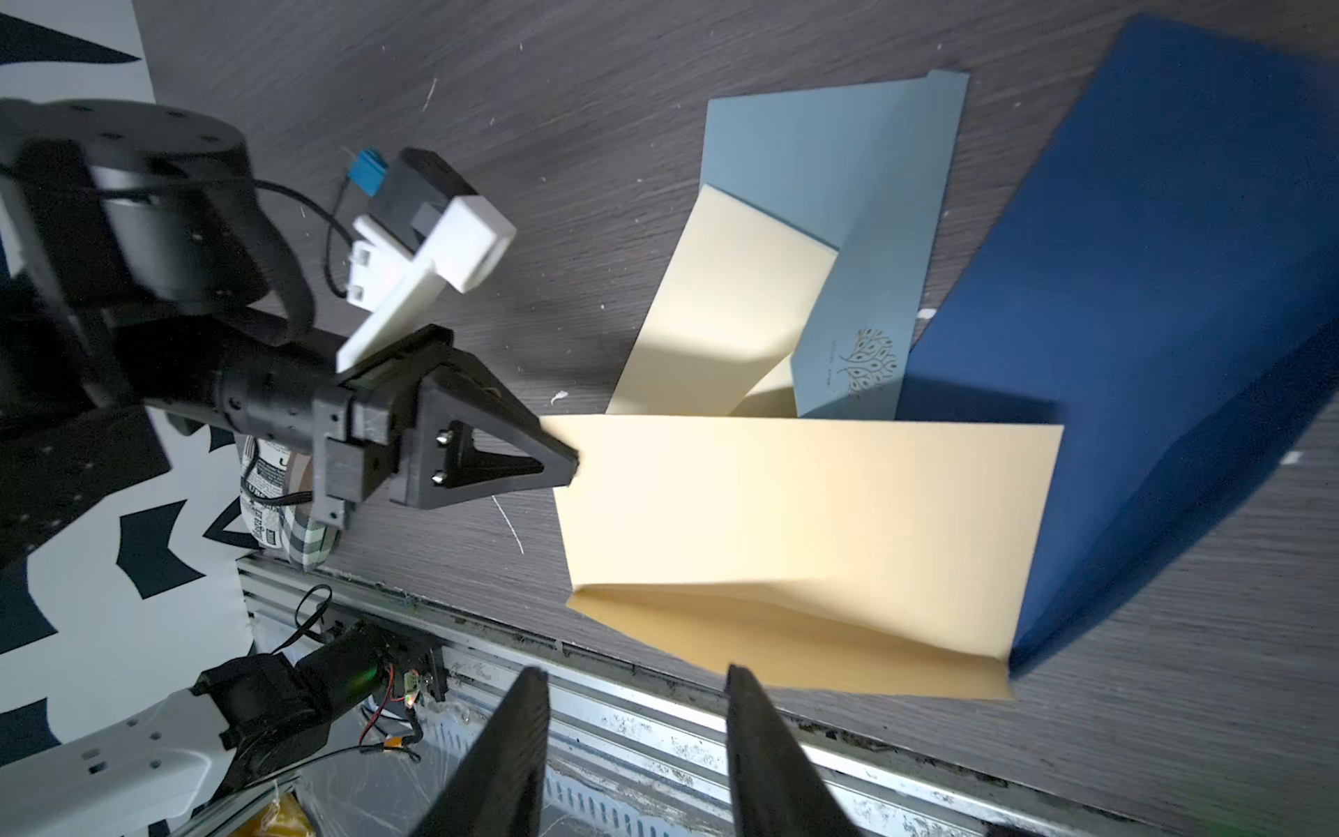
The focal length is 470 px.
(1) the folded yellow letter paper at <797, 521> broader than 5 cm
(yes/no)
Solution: yes
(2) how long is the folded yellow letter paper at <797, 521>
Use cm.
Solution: 21.6 cm or so.
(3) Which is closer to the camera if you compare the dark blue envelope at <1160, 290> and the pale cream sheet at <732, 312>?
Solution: The closer one is the dark blue envelope.
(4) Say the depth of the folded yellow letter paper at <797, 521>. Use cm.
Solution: Estimated at 21.3 cm.
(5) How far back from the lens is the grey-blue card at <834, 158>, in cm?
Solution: Estimated at 20.8 cm.
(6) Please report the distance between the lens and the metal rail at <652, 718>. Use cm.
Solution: 32.4 cm.
